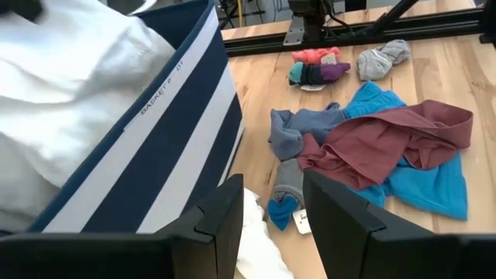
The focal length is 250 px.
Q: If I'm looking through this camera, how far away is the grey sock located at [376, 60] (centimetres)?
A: 53.0
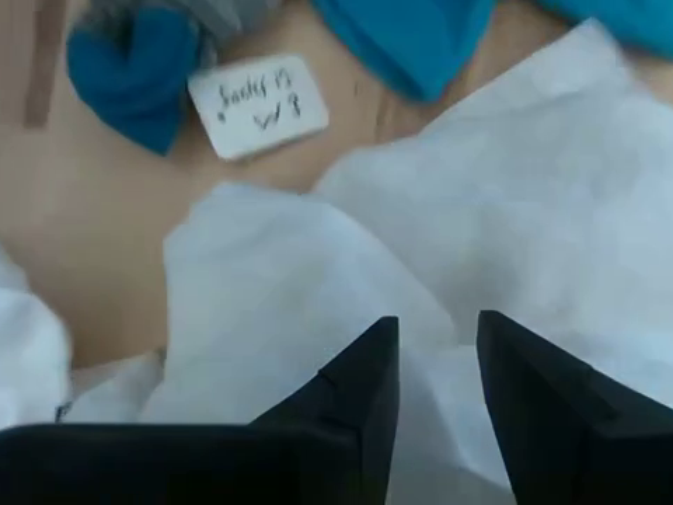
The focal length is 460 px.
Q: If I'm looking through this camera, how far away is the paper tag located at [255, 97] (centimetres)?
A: 19.9
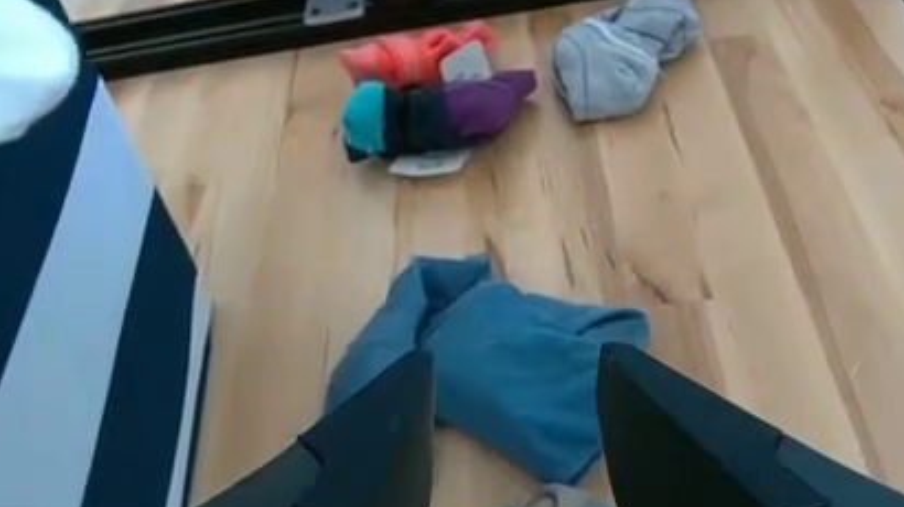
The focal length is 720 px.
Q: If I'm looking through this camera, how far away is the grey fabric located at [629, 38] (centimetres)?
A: 50.6
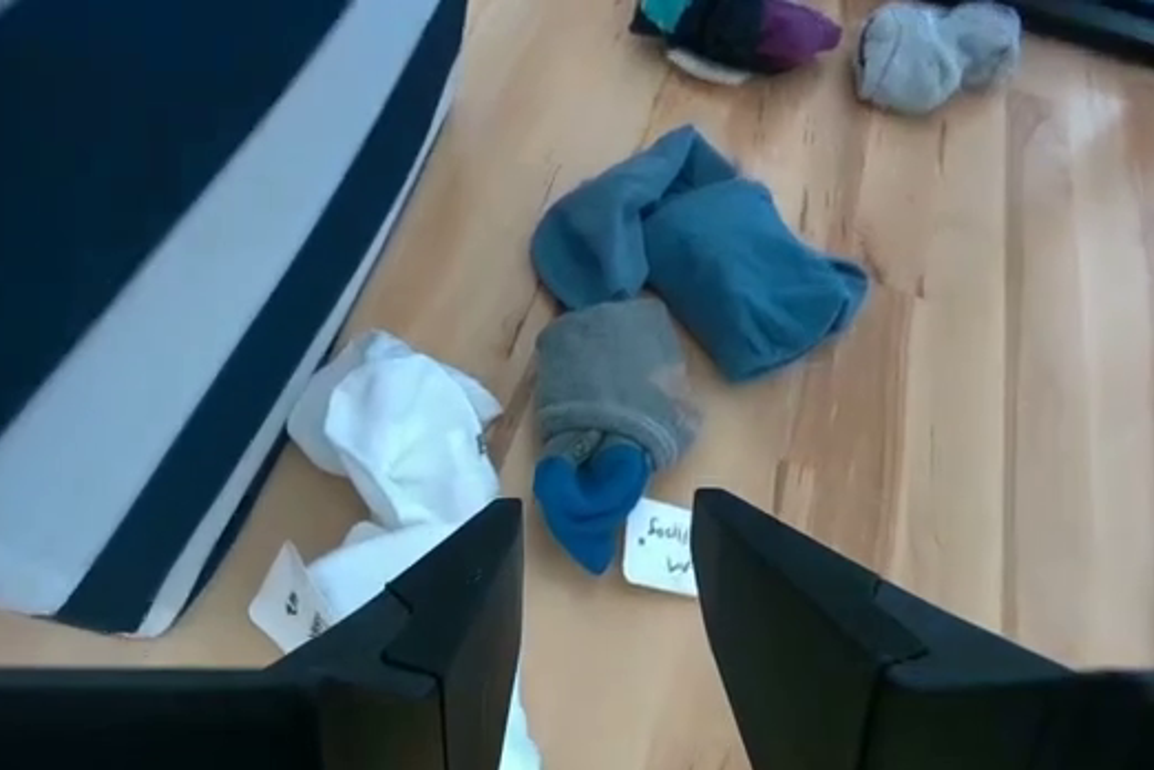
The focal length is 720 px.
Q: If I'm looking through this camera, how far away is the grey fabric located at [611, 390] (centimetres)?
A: 30.9
